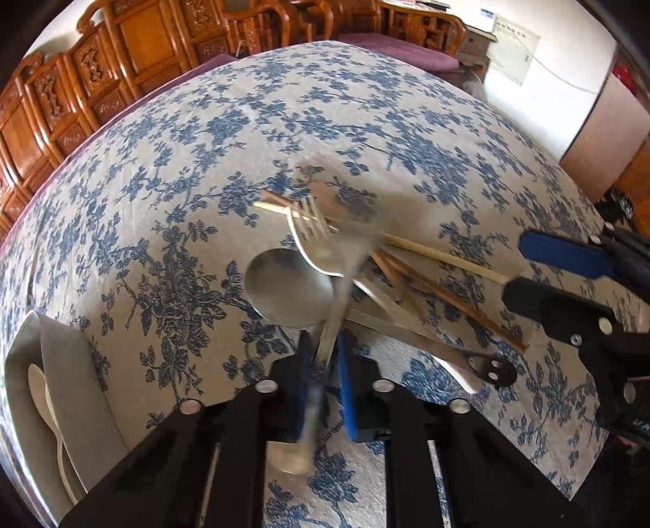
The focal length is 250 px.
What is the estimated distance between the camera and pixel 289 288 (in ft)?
0.445

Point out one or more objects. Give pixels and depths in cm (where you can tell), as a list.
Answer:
- silver spoon (289, 288): 13.6 cm
- tray (69, 366)

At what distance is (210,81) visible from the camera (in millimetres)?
298

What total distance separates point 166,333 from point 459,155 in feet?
0.926

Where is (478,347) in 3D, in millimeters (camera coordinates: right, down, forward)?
(92, 42, 125)

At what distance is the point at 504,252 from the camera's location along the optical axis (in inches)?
5.95

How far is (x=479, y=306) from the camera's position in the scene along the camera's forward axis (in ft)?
0.445

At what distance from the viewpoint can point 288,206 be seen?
0.159 metres

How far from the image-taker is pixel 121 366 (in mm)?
121

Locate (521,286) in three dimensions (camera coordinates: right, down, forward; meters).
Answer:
(0.079, 0.004, 0.078)

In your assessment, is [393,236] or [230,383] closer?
[230,383]

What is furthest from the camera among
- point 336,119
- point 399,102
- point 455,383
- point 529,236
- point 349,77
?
point 349,77

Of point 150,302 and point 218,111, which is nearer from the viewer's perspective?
point 150,302

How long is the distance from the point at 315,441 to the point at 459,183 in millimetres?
214

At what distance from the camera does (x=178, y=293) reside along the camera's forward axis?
143 millimetres

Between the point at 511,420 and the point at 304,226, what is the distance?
0.592ft

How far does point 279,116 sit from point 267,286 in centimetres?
19.5

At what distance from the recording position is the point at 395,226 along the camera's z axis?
16.0 centimetres
